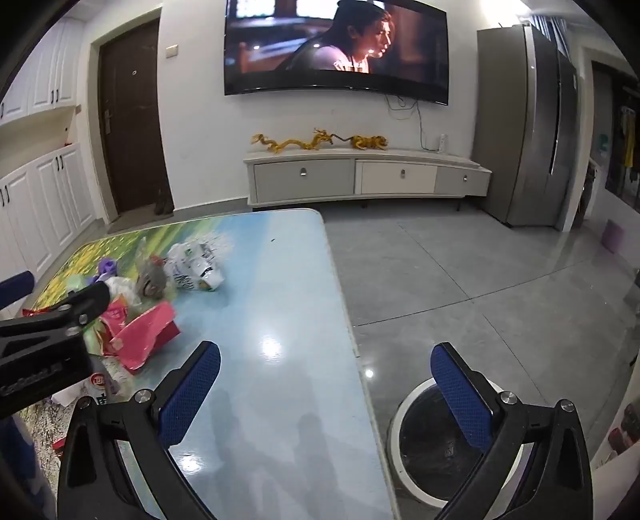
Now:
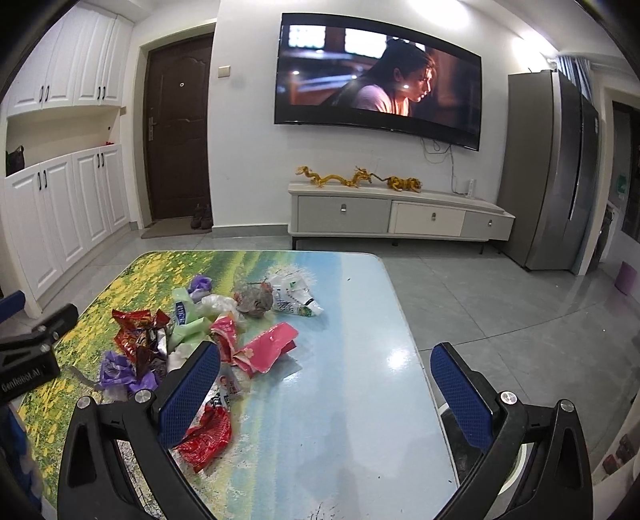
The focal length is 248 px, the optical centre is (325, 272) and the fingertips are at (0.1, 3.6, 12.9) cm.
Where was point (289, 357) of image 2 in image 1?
[177, 345]
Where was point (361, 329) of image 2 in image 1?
[277, 301]
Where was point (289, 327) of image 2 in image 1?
[167, 308]
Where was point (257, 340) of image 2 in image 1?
[128, 327]
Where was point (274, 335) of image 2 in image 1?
[150, 319]
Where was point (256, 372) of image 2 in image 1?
[129, 367]
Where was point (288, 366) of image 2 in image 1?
[174, 357]
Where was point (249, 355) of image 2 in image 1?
[118, 346]
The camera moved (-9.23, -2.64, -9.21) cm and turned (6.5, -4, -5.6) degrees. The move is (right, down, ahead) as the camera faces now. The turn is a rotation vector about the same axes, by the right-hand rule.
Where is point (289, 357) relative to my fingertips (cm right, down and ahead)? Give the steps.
Same point in image 1: (177, 345)
Lens distortion: too large to triangulate
Depth by eye ≈ 29.7 cm
Right of the camera ≈ -4.5 cm
Down from the camera ≈ 10.6 cm
From the fingertips = (right, down, depth) − fingertips = (-4.5, 10.6, 29.7) − (0.1, 3.6, 12.9) = (-4.6, 7.0, 16.8) cm
Would the fingertips close on that exact spot? no
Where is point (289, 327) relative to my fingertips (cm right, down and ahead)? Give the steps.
Same point in image 1: (167, 308)
Lens distortion: too large to triangulate
Depth by eye ≈ 29.5 cm
Right of the camera ≈ -4.4 cm
Down from the camera ≈ 6.7 cm
From the fingertips = (right, down, depth) − fingertips = (-4.4, 6.7, 29.5) − (0.1, 3.6, 12.9) = (-4.5, 3.1, 16.6) cm
Would the fingertips close on that exact spot? no
